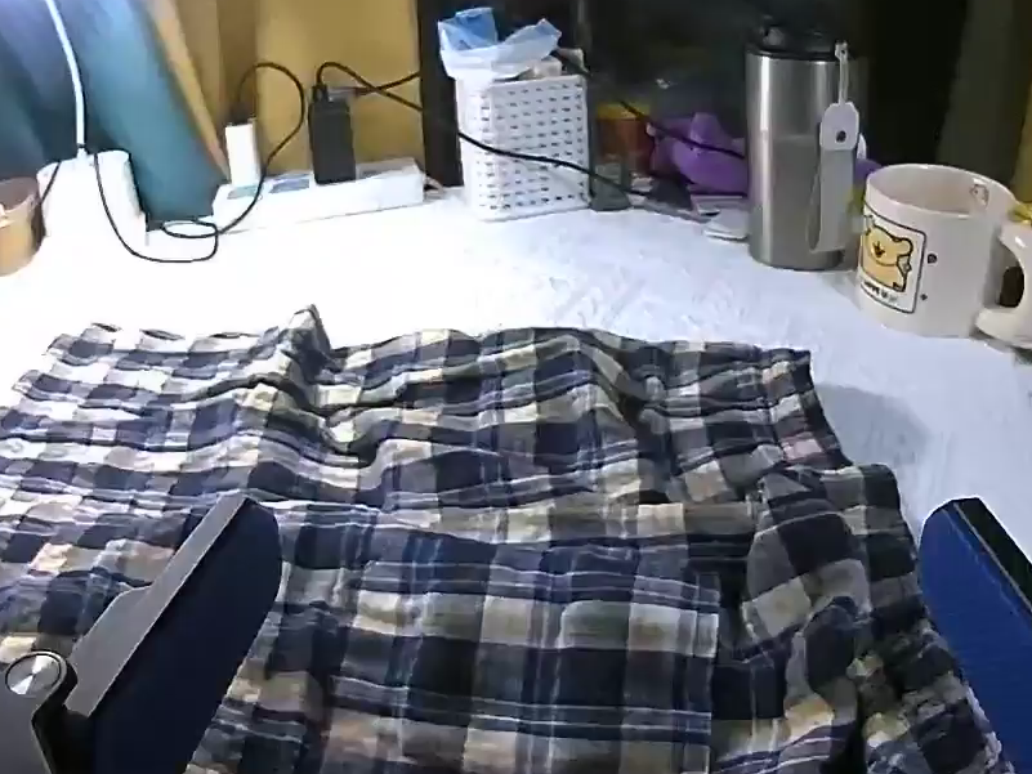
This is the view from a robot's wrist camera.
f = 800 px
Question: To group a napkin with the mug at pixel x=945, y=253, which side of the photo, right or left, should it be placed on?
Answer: right

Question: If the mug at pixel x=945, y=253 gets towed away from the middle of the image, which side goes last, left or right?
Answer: left

